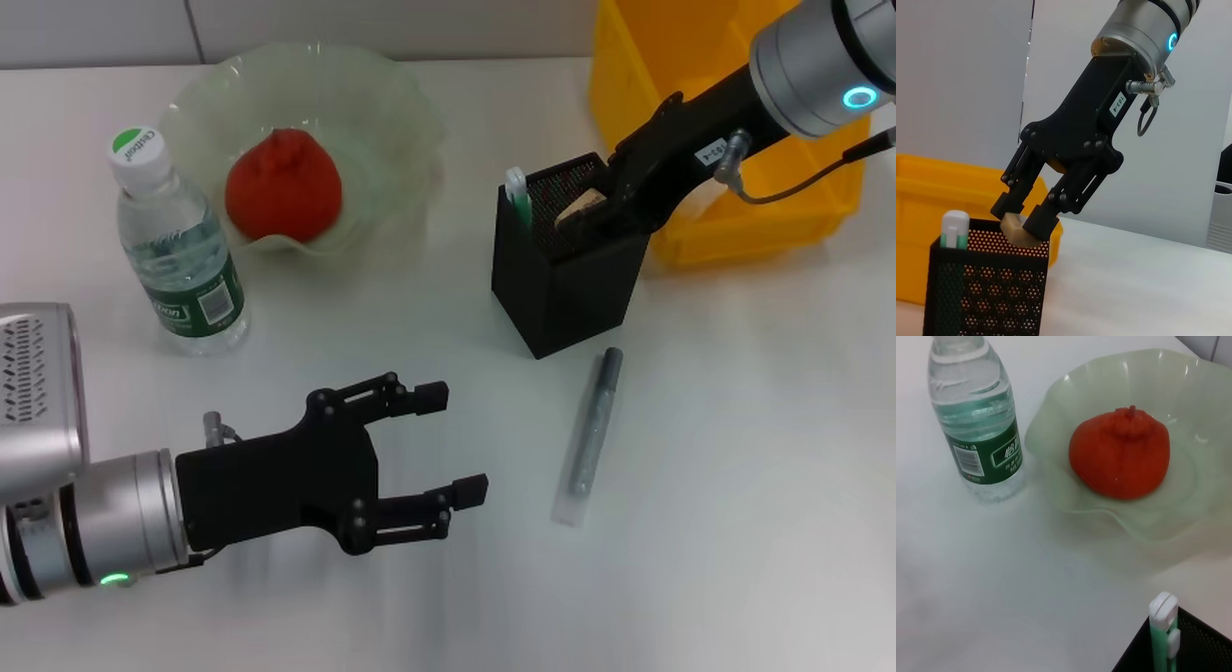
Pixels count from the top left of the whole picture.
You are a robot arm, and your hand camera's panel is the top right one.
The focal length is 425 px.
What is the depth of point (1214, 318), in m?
0.47
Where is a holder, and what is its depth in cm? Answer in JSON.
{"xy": [987, 286], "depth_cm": 25.9}
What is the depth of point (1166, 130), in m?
0.83
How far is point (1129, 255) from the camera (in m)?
0.64
